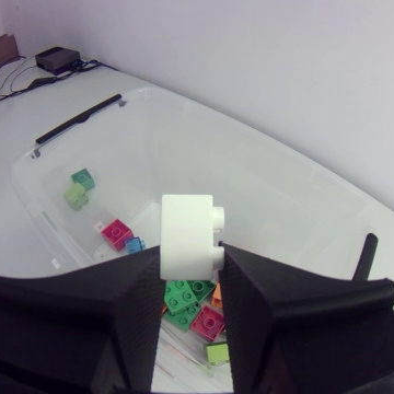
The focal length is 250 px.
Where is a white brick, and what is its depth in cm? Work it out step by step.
Location: (186, 234)
Edges: (191, 195), (191, 280)
Apparent size = 280 - 195 = 85 px
Actual size ≈ 3.3 cm
Depth = focal length · actual size / apparent size = 250 · 3.3 / 85 = 9.7 cm
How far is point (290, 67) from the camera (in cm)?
40.8
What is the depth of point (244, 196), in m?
0.26
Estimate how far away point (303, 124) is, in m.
0.46
